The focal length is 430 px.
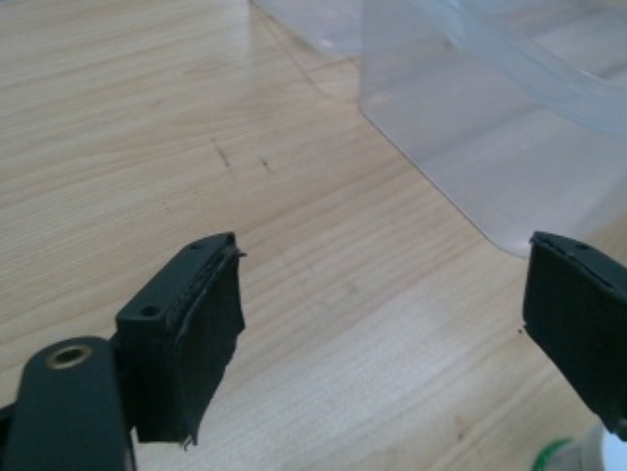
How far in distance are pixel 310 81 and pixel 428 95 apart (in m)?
0.117

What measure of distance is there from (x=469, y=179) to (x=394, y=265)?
64 millimetres

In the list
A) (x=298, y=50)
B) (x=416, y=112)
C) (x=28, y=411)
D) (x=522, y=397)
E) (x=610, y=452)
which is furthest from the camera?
(x=298, y=50)

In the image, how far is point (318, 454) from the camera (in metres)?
0.168

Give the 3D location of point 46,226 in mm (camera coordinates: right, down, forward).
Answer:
(-145, -5, 240)

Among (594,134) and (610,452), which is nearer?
(610,452)

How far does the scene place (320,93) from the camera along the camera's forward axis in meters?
0.309

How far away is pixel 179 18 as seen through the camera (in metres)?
0.377

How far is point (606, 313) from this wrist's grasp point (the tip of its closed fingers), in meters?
0.054

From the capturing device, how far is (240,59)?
337 millimetres

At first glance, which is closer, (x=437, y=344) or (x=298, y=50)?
(x=437, y=344)

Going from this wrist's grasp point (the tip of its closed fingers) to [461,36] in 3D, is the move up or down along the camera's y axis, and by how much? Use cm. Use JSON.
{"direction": "up", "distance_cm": 9.5}

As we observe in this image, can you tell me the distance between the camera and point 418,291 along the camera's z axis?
21.0 cm

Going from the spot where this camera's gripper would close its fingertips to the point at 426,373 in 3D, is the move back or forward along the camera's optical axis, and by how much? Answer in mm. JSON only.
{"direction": "forward", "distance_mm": 73}

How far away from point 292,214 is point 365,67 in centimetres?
10.9

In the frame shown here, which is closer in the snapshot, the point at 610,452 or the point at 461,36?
the point at 610,452

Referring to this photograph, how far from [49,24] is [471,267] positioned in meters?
0.392

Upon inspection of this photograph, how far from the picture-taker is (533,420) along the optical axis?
0.172 meters

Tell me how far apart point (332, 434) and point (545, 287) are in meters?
0.116

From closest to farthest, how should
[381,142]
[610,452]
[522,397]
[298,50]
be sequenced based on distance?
[610,452] → [522,397] → [381,142] → [298,50]

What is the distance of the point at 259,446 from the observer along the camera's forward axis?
17.1 cm

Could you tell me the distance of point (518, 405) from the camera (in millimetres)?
176

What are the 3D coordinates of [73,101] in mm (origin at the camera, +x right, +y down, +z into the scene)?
(-168, -94, 307)

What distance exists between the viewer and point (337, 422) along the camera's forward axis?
175mm

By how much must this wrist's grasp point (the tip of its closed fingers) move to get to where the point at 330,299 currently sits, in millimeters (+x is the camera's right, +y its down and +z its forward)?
(-8, 24, 97)

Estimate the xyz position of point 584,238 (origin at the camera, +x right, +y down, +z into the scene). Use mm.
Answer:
(151, 2, 227)

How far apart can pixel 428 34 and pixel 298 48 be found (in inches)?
6.47
